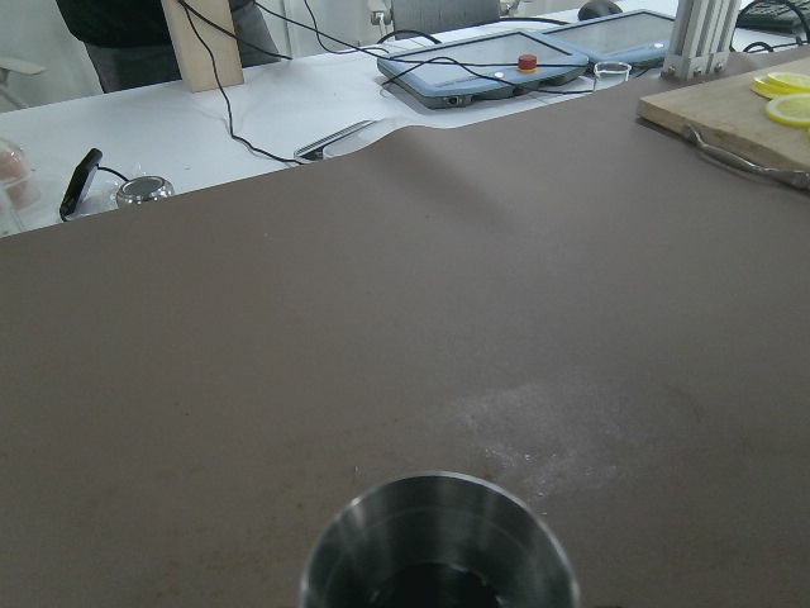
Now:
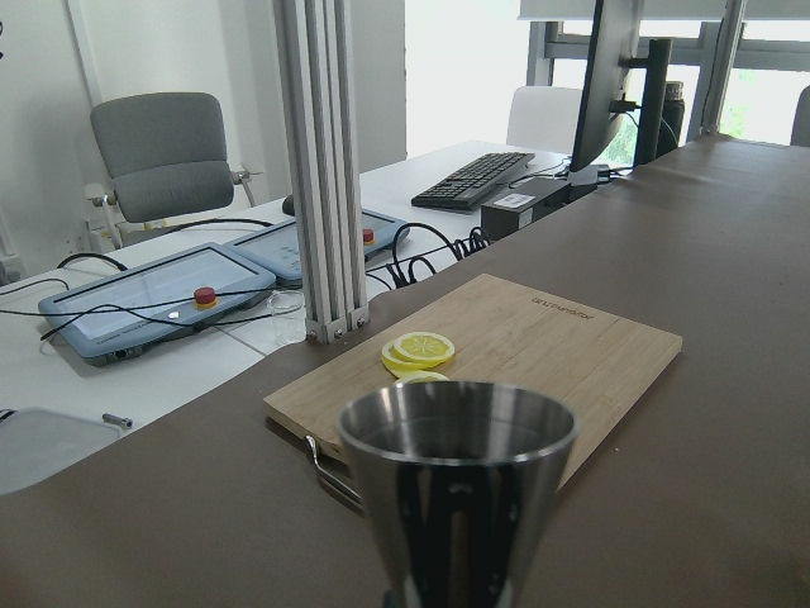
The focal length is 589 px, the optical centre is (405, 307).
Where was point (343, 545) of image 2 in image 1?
[735, 193]
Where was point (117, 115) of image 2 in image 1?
out of view
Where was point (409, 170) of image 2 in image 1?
out of view
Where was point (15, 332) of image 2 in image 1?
[357, 81]
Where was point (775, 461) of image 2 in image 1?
out of view
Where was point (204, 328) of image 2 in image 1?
[520, 94]
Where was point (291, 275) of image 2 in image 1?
[604, 60]
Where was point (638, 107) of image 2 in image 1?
out of view
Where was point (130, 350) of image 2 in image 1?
[461, 98]
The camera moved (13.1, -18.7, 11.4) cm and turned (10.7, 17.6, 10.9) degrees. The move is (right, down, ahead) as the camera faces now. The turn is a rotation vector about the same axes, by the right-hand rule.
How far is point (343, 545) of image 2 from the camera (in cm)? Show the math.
Match in image 1: (735, 193)
Lens distortion: small
Without the rotation = (735, 193) rotated by (-10.7, -17.6, -10.9) degrees = (509, 274)
Shift in y = 274 - 545 = -271 px
Pixels from centre = 274 - 307 = -33 px
Depth = (focal length · move down - pixels from centre · move ahead) / shift = (589 · (-18.7) - (-33) · 11.4) / (-271) = (-11014.3 - (-376.2)) / (-271) = -10638.1 / (-271) = 39.3 cm
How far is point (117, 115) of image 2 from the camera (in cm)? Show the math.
Match in image 1: out of view, so can't triangulate
Depth ≈ 202.2 cm
